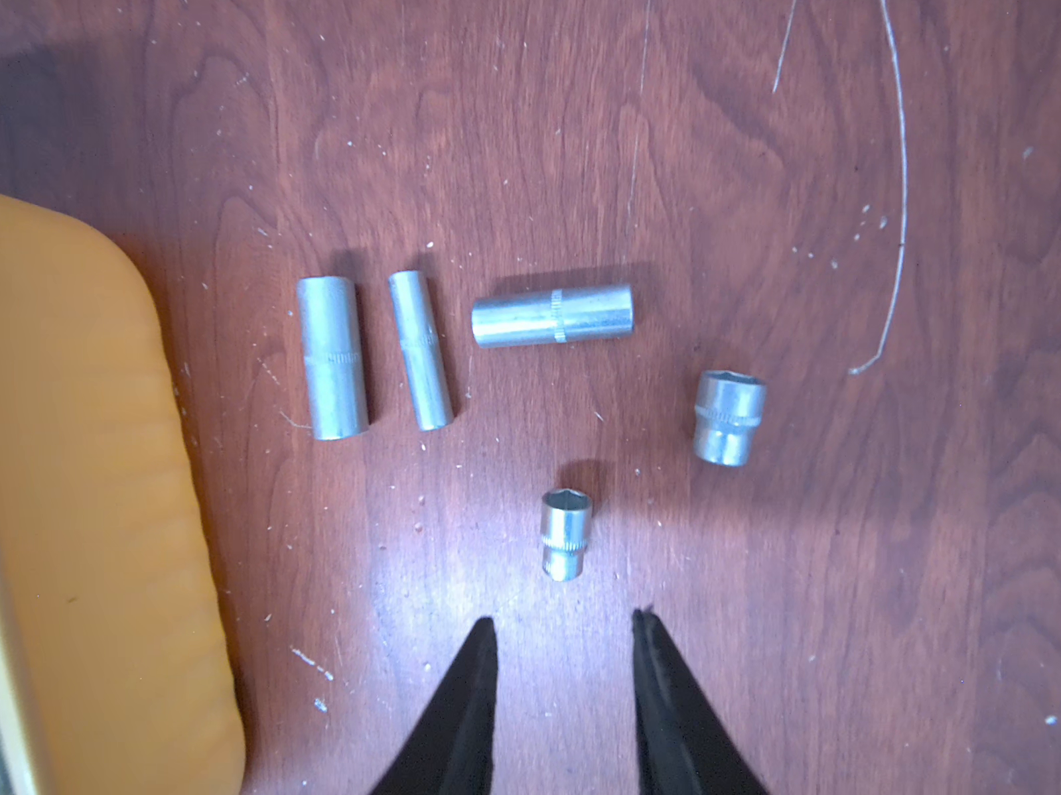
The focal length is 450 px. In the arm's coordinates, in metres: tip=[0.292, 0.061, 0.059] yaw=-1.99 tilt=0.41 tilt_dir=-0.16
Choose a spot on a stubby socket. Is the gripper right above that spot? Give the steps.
Stubby socket: at (567, 534)
Spot straight below the gripper: (596, 549)
Gap right in the image ≈ -0.008 m
Gap up in the image ≈ 0.010 m
Image right, in the arm's axes = (cos(yaw), sin(yaw)) = (cos(-1.99), sin(-1.99)) = (-0.407, -0.913)
Image up, in the arm's axes = (-sin(yaw), cos(yaw)) = (0.913, -0.407)
Move = gap right · image right + gap up · image up = -0.008 · (-0.407, -0.913) + 0.010 · (0.913, -0.407) = (0.012, 0.003) m
Goal = tip + move = (0.292, 0.061) + (0.012, 0.003) = (0.304, 0.064) m
Distance to move = √(0.012² + 0.003²) = 0.012 m
Lined up (within 0.02 m)? 0.012 < 0.02, so yes
